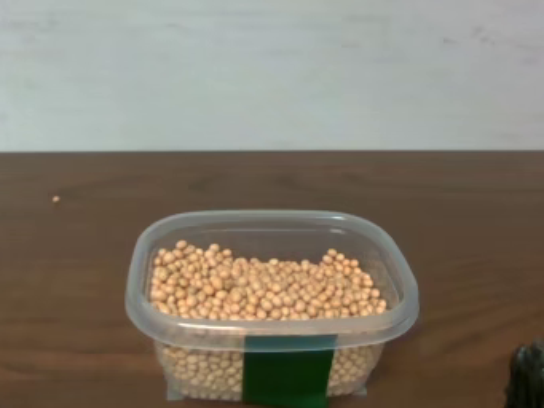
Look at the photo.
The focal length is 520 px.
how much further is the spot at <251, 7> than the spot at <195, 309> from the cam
Around 274 mm
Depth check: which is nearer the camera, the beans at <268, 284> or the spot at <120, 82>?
The beans at <268, 284>
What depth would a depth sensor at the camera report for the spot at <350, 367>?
Around 277 mm
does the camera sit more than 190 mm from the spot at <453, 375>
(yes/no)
Yes
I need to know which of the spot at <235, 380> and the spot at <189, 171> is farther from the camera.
The spot at <189, 171>
